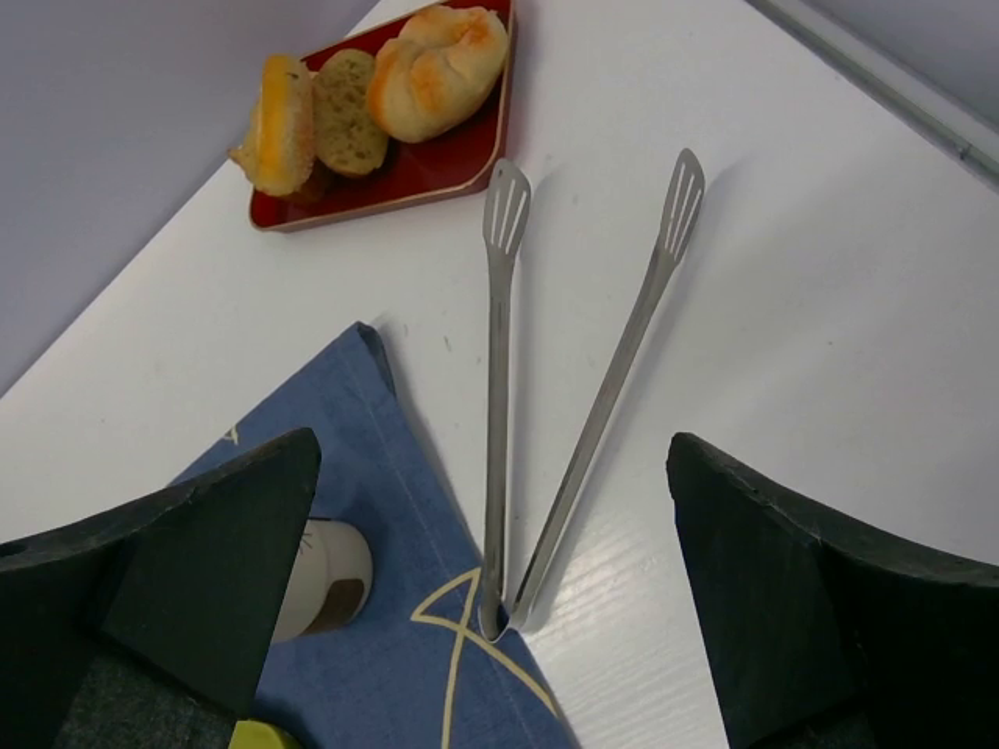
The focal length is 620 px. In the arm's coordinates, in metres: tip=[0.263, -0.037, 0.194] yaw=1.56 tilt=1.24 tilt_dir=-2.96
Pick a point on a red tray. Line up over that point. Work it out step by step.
Red tray: at (445, 167)
Where the gripper would land: (687, 509)
Offset right in the image ~ -0.146 m
Offset up in the image ~ 0.238 m
Image right, in the arm's axes = (cos(yaw), sin(yaw)) = (cos(1.56), sin(1.56)) = (0.011, 1.000)
Image up, in the arm's axes = (-sin(yaw), cos(yaw)) = (-1.000, 0.011)
Move = offset right * image right + offset up * image up = -0.146 * (0.011, 1.000) + 0.238 * (-1.000, 0.011) = (-0.240, -0.143) m
Target = tip + move = (0.263, -0.037) + (-0.240, -0.143) = (0.023, -0.180) m
Length of the move = sqrt((-0.240)**2 + (-0.143)**2) = 0.279 m
Lined up before the move (within 0.02 m)? 0.279 >= 0.02, so no
